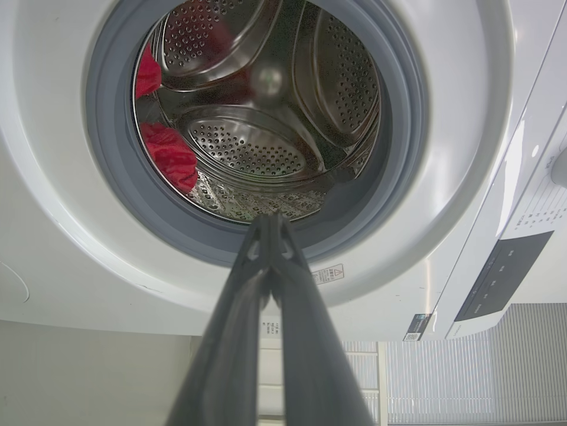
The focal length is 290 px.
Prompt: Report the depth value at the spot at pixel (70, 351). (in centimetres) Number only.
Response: 68

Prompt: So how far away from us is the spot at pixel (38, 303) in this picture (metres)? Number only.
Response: 0.44

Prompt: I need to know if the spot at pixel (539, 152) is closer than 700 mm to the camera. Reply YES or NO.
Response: YES.

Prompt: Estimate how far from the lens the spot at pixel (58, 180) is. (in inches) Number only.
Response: 13

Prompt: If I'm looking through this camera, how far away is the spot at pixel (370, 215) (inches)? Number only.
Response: 14

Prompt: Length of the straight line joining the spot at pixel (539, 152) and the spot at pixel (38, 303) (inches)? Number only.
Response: 27

